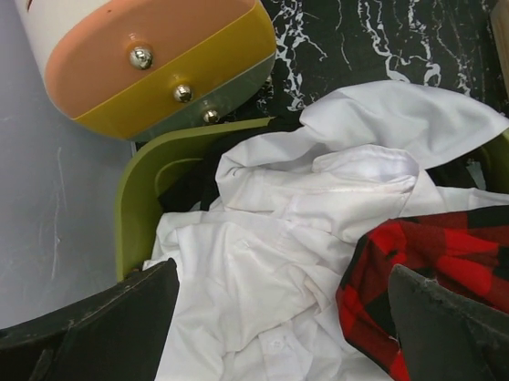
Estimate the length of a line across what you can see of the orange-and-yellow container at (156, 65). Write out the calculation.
Real size ≈ 23.8 cm
Edges: (39, 70), (271, 70)
Size in the image = 271 - 39 = 232 px
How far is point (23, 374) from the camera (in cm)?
6.3
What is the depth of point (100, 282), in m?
0.474
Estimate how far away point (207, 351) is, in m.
0.285
